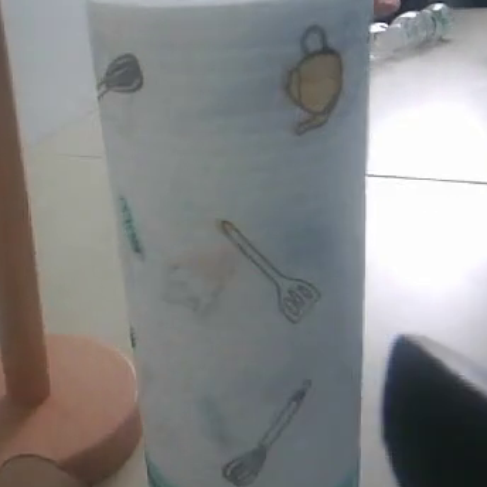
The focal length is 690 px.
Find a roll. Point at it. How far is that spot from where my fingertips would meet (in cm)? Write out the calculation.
Where the fingertips would meet: at (154, 420), depth: about 12.0 cm
Roll: at (230, 81), depth: about 17.4 cm
Forward = object depth - fingertip depth = 17.4 - 12.0 = 5.4 cm
Right of the fingertips: about 2.0 cm
Down from the fingertips: about -7.0 cm
Straight-line distance = sqrt(forward^2 + right^2 + down^2) = sqrt(5.4^2 + 2.0^2 + (-7.0)^2) = 9.1 cm
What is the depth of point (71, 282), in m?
0.569
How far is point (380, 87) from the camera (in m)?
1.071
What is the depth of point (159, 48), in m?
0.176
